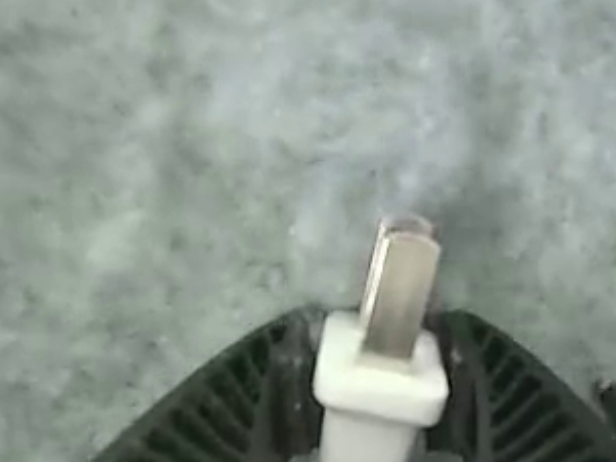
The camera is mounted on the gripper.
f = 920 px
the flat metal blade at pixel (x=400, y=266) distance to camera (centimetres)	10.6
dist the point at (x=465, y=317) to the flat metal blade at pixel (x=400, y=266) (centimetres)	1.8
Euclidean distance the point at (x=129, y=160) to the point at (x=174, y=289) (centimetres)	1.8
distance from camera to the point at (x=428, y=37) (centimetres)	11.8
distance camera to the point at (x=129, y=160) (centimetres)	12.4
